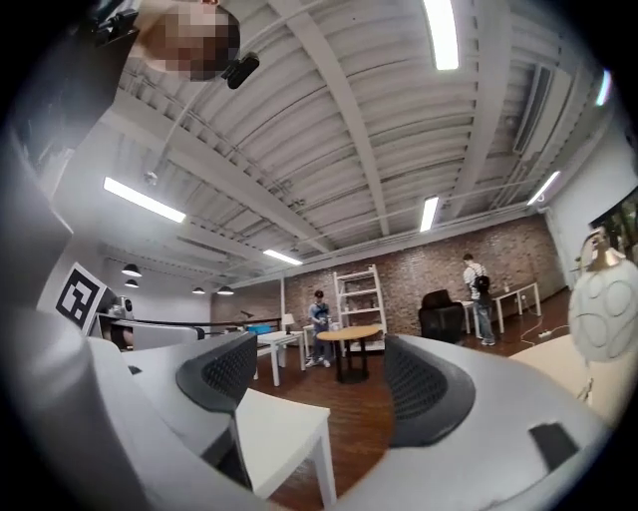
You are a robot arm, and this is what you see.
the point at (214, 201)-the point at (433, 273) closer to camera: the point at (214, 201)
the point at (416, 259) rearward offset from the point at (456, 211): 2.9 feet
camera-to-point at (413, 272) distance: 11.2 feet
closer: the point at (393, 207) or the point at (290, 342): the point at (393, 207)
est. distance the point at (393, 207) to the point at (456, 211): 4.8 feet
